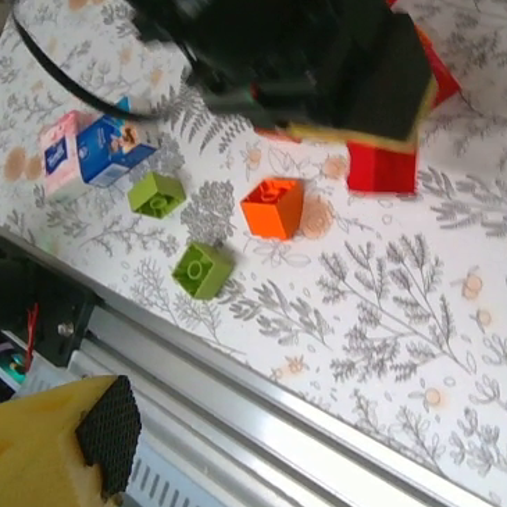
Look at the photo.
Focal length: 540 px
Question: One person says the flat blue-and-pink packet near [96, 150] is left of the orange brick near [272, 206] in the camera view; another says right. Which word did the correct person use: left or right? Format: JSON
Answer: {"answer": "left"}

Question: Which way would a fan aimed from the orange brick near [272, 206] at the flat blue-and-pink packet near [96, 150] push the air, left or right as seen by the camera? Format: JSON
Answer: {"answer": "left"}

